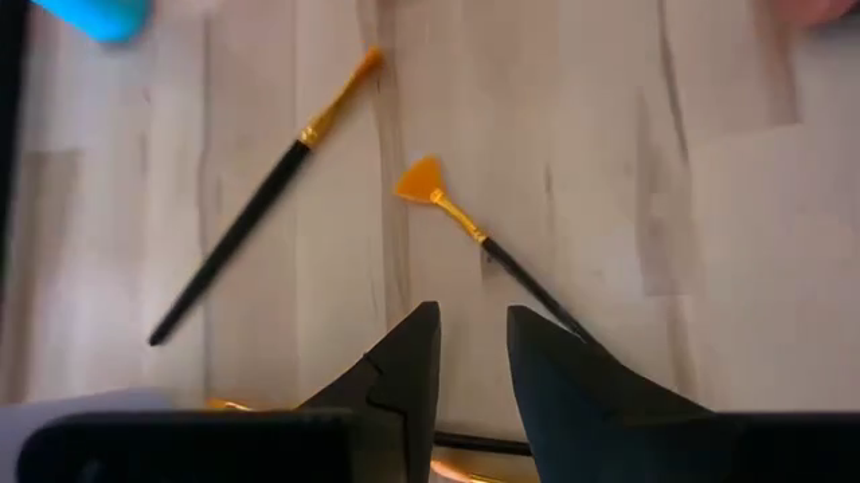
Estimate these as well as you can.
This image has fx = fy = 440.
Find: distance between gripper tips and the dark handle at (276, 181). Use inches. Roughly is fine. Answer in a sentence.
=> Measured at the fingertips, my distance to the dark handle at (276, 181) is 6 inches.
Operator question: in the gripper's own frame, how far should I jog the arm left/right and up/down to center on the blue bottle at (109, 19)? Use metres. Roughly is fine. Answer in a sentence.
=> To line the gripper up with the blue bottle at (109, 19) in its own frame, it should move 0.19 metres to the left and 0.09 metres up.
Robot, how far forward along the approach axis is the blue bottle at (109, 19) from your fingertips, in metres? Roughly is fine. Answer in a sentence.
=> Moving straight along its axis, the tool tip reaches the level of the blue bottle at (109, 19) after 0.17 metres.
